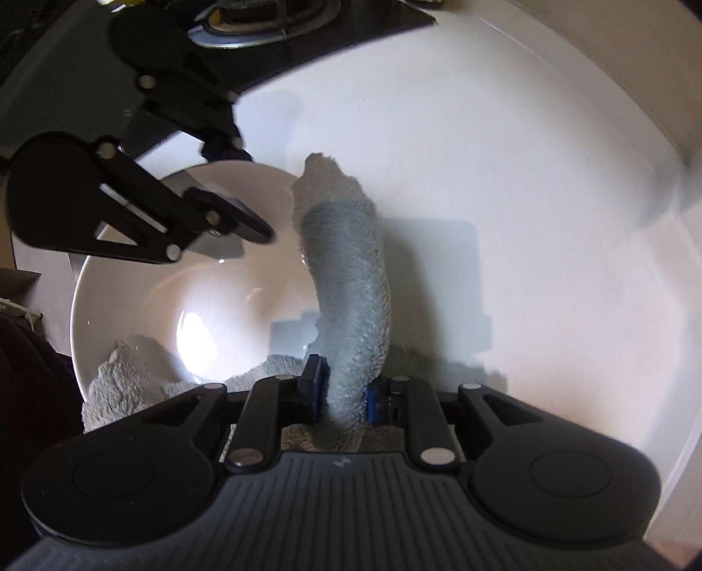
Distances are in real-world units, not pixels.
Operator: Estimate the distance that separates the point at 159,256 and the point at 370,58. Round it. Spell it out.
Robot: Thirty-one centimetres.
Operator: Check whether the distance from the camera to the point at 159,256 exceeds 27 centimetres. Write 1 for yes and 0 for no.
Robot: 0
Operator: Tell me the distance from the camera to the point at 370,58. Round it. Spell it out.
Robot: Thirty centimetres.
